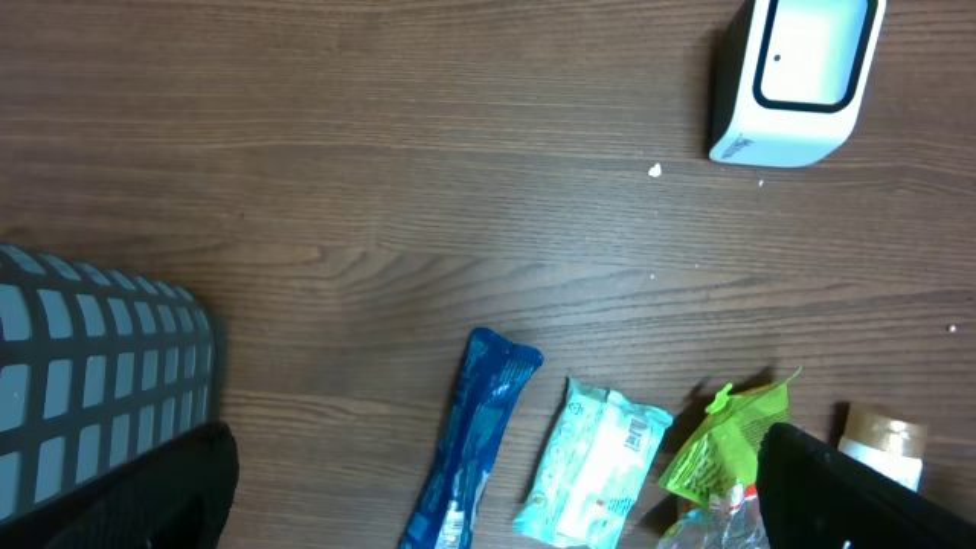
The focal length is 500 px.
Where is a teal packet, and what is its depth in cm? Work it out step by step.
Pixel: (607, 432)
Edges: (544, 453), (639, 490)
Apparent span = √((639 − 544)² + (490 − 453)²) = 102 px
Actual span ≈ 7.5 cm
Depth = focal length × actual span / apparent span = 500 × 7.5 / 102 = 36.8 cm
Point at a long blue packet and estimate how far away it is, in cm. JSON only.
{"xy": [504, 363], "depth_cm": 37.7}
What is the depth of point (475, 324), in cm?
41.1
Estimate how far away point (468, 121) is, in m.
0.423
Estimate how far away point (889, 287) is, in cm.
40.7
